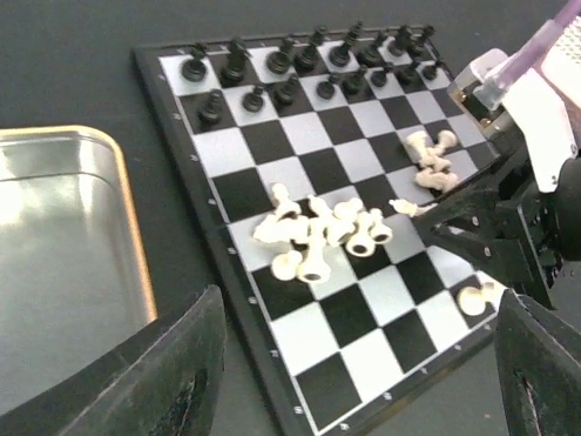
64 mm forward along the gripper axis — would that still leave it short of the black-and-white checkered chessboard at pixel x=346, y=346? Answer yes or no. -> Yes
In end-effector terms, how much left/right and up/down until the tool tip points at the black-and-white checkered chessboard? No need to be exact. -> 10 mm left; 147 mm down
